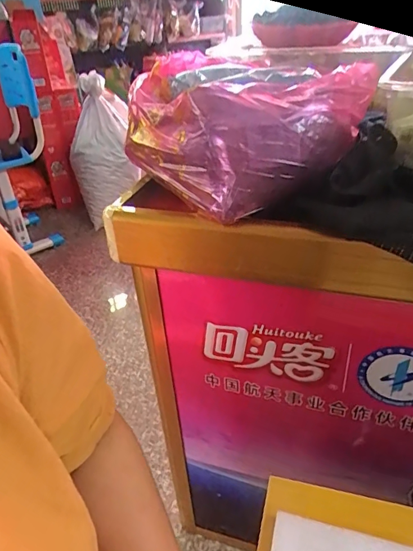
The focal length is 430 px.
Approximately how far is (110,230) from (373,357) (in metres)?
0.329

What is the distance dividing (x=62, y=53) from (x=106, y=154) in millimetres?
657

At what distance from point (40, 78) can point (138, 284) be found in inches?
56.63

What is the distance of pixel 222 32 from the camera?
243.1cm

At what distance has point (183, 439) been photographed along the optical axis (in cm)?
69.0

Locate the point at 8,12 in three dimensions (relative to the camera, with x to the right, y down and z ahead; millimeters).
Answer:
(-734, -973, 1591)

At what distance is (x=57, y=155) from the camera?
5.828ft

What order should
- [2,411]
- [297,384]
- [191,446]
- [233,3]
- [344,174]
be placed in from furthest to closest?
[233,3], [191,446], [297,384], [344,174], [2,411]

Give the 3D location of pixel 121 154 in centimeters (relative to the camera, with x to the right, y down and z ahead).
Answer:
(-33.5, -47.7, 170.1)

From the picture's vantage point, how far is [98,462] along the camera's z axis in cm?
34.1

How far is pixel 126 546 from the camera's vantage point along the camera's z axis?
319 millimetres

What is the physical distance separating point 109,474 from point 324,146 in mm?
353

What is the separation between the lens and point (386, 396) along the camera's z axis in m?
0.510

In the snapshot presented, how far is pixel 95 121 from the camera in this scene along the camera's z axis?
167.1 centimetres

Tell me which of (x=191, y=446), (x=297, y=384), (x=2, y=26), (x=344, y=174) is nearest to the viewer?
(x=344, y=174)

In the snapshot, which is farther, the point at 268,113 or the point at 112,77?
the point at 112,77

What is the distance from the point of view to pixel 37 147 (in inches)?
62.62

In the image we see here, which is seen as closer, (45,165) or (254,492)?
(254,492)

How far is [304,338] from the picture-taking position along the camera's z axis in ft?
1.643

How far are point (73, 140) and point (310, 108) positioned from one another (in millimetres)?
1546

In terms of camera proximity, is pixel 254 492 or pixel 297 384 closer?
pixel 297 384

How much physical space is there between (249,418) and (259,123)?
42.4 centimetres

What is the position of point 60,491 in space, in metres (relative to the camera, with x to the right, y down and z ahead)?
(-0.075, 0.112, 0.222)
